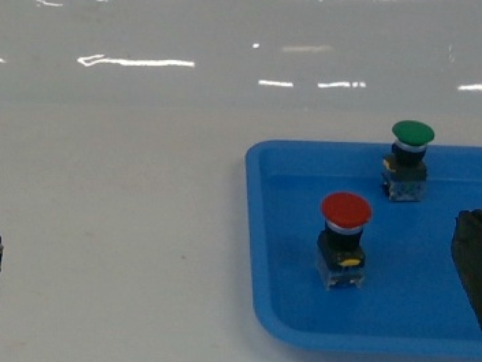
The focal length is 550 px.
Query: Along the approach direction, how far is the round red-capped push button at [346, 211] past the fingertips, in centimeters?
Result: Around 25.0 cm forward.
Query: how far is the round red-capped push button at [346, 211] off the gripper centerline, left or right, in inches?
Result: 4.7 in right, more or less.
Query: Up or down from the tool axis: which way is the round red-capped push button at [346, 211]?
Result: Go down.
